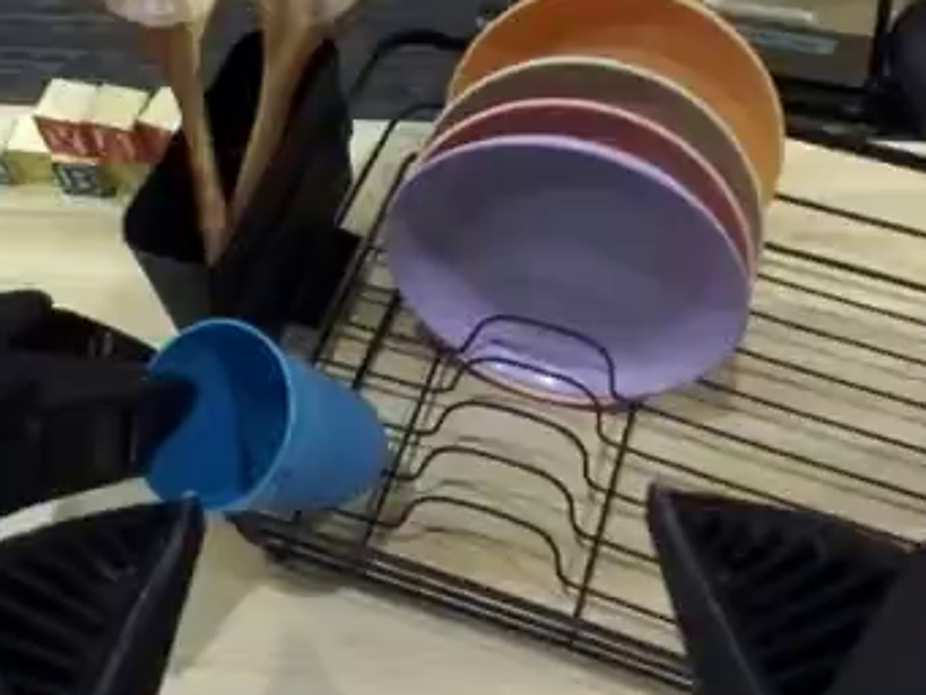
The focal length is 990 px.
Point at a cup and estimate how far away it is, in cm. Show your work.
Location: (300, 422)
Endpoints: (265, 510), (269, 341)
Size in the image = sqrt((269 - 265)^2 + (510 - 341)^2) = 169 px
Actual size: about 6.7 cm
Depth = focal length * actual size / size in the image = 990 * 6.7 / 169 = 39.2 cm
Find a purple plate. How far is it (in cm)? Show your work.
Location: (566, 261)
Endpoints: (391, 210), (741, 327)
Size in the image = sqrt((741 - 391)^2 + (327 - 210)^2) = 369 px
Actual size: about 17.2 cm
Depth = focal length * actual size / size in the image = 990 * 17.2 / 369 = 46.1 cm
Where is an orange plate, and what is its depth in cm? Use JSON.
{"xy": [606, 17], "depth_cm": 48.0}
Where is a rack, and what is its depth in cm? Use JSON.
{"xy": [883, 419], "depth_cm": 54.3}
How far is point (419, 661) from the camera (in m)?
0.483
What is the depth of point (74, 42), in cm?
177.3
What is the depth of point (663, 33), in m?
0.476
